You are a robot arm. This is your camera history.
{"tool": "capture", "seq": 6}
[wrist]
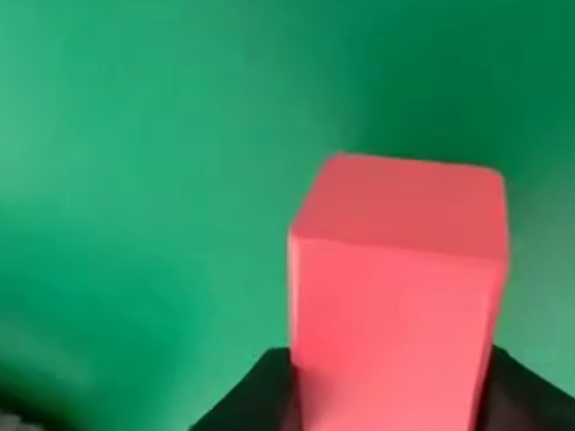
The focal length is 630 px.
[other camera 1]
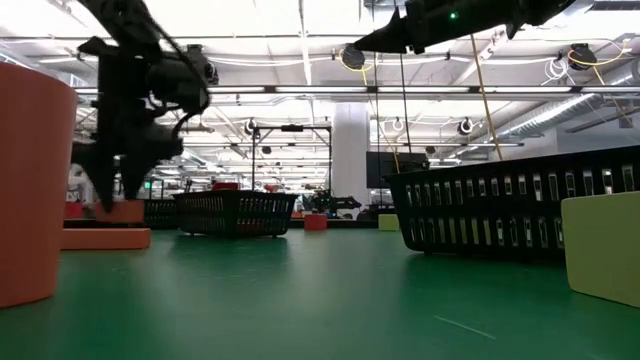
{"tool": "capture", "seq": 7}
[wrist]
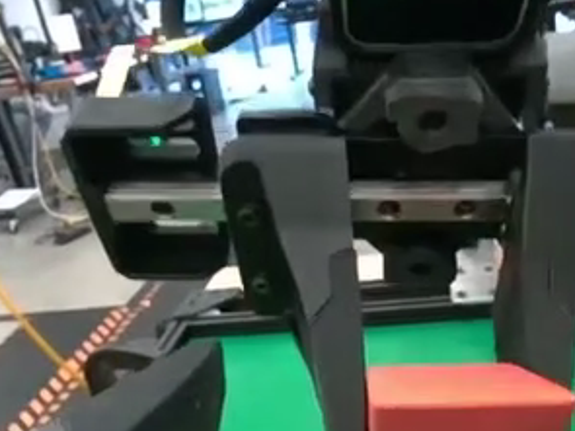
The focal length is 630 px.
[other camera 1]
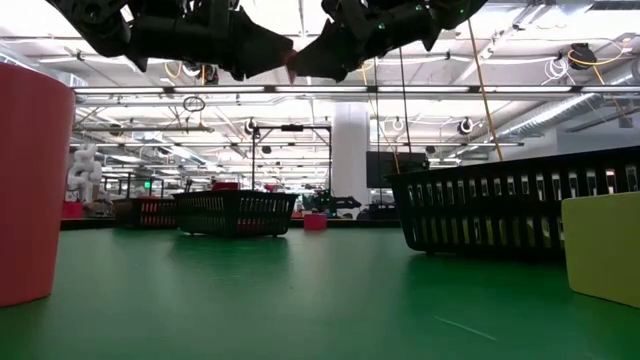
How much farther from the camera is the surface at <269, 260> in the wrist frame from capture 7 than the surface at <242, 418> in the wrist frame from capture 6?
96 millimeters.
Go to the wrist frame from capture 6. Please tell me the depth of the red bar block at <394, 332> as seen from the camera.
Around 90 millimeters.
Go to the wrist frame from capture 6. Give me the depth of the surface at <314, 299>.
Around 91 millimeters.
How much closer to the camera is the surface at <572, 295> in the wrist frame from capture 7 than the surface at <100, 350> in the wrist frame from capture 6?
50 millimeters.
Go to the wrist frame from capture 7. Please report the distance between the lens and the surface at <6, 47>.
Around 4302 millimeters.
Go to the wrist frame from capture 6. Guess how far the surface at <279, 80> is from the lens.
Around 128 millimeters.
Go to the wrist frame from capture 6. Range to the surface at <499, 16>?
Around 110 millimeters.
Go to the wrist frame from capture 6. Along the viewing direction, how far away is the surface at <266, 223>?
Around 145 millimeters.
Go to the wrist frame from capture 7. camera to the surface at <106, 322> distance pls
Around 2720 millimeters.
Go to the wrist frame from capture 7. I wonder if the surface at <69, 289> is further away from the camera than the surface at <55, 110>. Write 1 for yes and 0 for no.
0
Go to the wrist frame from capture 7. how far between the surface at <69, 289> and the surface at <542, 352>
Around 3260 millimeters.
